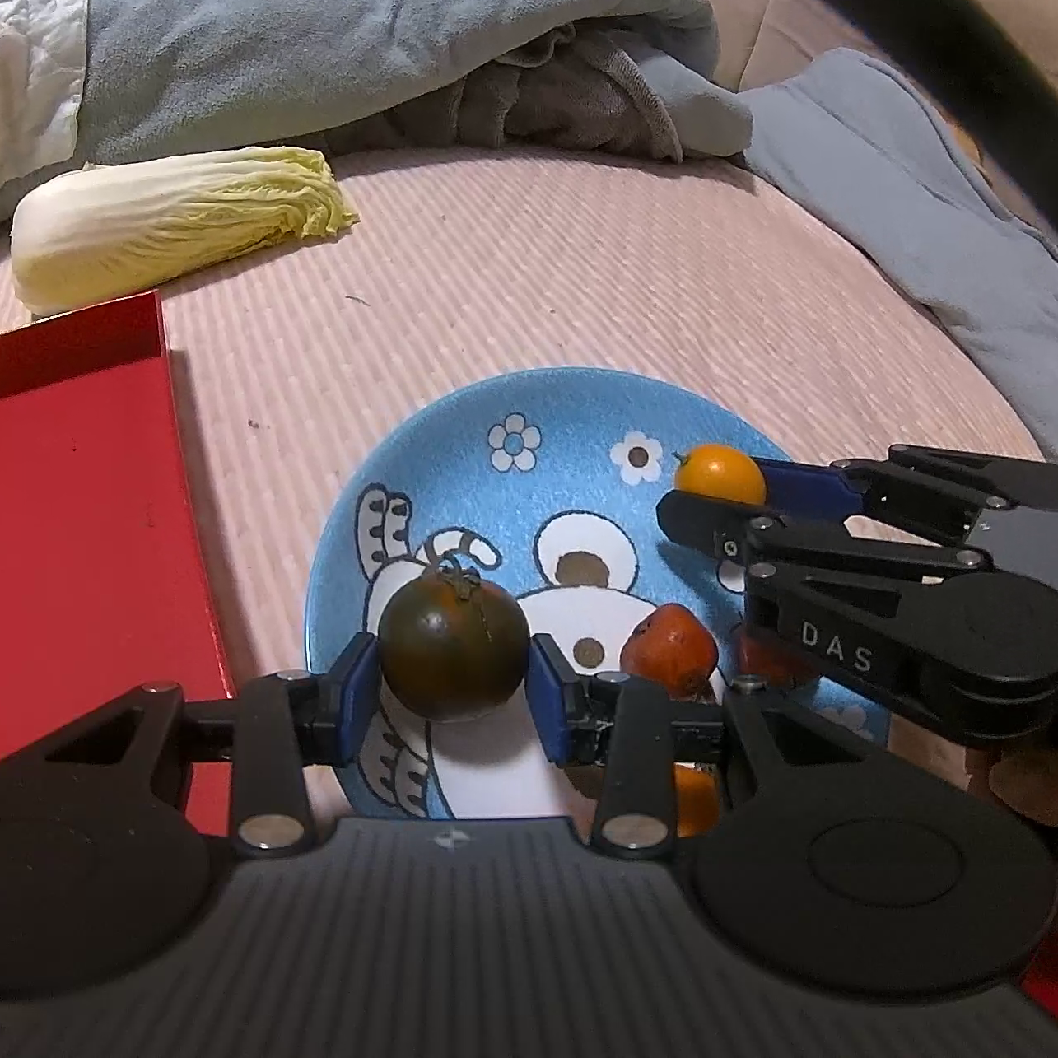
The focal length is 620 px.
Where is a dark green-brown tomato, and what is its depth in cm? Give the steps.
Pixel: (452, 651)
Opposite edges: (390, 688), (516, 601)
Size in pixels = √((516 − 390)² + (688 − 601)²) = 153 px
True size ≈ 3.7 cm
Distance = focal length × true size / size in pixels = 620 × 3.7 / 153 = 15.0 cm
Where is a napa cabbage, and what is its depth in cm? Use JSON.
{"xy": [166, 225], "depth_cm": 27.6}
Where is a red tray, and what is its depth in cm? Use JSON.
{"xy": [25, 547], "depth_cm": 19.5}
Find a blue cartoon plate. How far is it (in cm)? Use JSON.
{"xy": [538, 407], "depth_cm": 22.6}
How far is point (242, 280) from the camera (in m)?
0.31
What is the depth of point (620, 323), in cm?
30.8
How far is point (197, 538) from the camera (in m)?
0.20
